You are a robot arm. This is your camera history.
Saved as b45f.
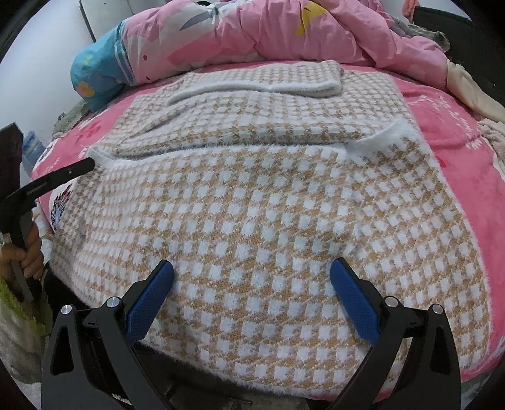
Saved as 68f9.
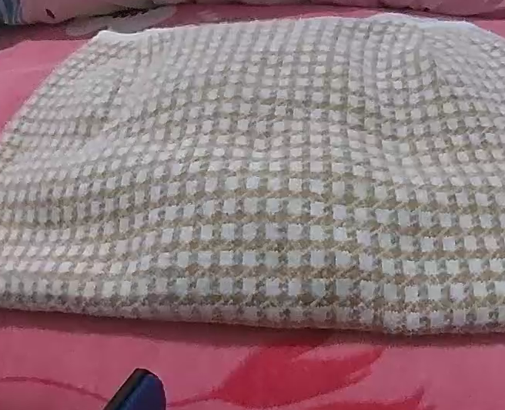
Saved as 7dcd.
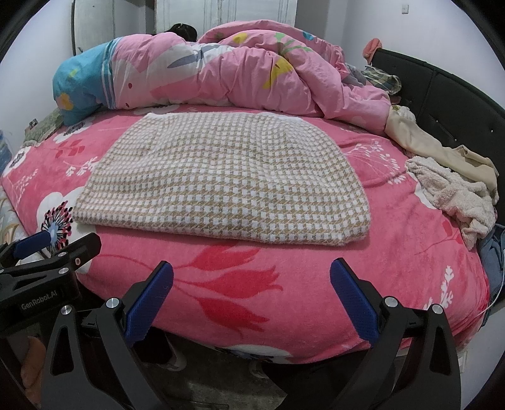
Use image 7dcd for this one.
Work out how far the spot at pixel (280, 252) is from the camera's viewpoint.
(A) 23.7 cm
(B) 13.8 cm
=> A
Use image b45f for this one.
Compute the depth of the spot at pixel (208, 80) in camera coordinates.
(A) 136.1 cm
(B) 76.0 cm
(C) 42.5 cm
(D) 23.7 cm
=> D
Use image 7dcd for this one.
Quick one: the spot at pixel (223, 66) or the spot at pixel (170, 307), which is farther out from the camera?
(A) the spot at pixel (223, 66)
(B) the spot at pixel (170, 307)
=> A
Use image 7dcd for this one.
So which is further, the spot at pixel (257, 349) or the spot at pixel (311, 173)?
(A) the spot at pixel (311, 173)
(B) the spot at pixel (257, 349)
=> A
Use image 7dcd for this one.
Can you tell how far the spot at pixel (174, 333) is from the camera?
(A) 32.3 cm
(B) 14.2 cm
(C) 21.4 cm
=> C
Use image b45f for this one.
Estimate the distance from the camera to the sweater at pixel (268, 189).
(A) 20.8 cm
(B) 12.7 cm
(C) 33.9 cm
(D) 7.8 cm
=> B
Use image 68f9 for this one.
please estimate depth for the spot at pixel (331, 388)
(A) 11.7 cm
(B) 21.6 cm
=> B
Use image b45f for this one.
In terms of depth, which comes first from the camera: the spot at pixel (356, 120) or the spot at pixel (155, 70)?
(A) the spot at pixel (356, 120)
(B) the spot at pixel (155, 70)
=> A
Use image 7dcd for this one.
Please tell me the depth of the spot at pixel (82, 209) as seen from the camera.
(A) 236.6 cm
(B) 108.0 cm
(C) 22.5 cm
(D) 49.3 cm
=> C
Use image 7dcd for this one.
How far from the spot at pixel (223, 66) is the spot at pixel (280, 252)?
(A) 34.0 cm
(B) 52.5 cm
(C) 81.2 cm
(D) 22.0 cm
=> B
